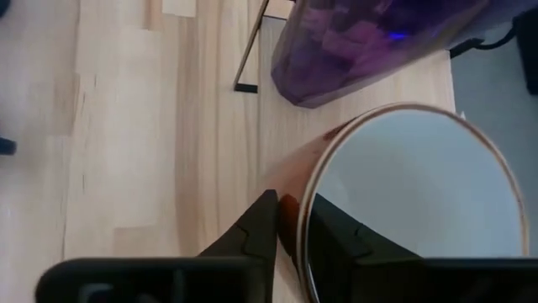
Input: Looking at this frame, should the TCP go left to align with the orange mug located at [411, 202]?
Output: nope
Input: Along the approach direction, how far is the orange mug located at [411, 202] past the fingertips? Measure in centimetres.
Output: 1.7
